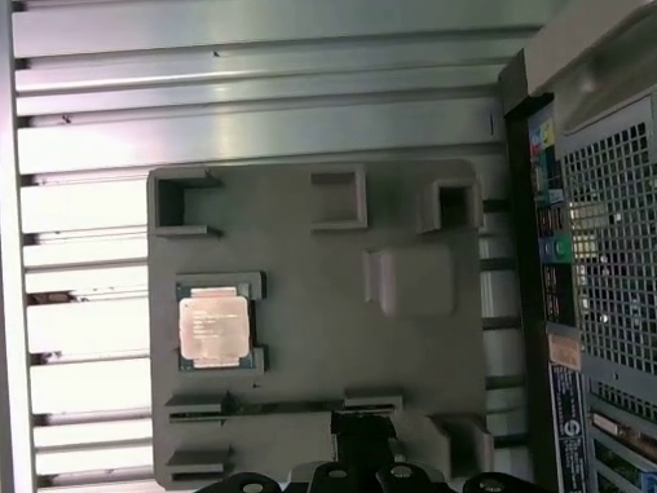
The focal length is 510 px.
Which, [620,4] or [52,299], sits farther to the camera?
[52,299]

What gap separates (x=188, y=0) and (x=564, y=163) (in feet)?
0.87

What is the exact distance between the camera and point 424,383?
336mm

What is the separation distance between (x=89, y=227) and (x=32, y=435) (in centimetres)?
14.2

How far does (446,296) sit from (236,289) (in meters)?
0.16

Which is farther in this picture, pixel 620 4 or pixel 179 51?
pixel 179 51

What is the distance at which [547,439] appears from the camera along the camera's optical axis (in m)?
0.33

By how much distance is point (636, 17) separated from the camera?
0.20 meters

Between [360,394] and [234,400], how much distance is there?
0.08 m

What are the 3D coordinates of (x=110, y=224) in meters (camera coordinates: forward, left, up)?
(0.339, 0.144, 0.015)

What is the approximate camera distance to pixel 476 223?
30.2cm

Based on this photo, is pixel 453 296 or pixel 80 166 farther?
pixel 80 166

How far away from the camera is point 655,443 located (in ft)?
0.75

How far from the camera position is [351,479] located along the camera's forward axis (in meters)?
0.11

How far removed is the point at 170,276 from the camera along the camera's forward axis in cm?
33.2

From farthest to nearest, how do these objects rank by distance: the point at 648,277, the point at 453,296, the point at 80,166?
the point at 80,166, the point at 648,277, the point at 453,296

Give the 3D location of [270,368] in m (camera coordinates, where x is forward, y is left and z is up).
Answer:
(0.333, 0.037, -0.079)

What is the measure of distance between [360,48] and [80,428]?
1.033 feet

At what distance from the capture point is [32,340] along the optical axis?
33.6 cm

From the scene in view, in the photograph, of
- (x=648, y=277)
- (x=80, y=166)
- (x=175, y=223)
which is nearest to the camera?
(x=648, y=277)

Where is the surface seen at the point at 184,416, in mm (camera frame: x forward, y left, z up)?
(311, 87, -103)

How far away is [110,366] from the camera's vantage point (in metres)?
0.34

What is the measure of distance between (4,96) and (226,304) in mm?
207
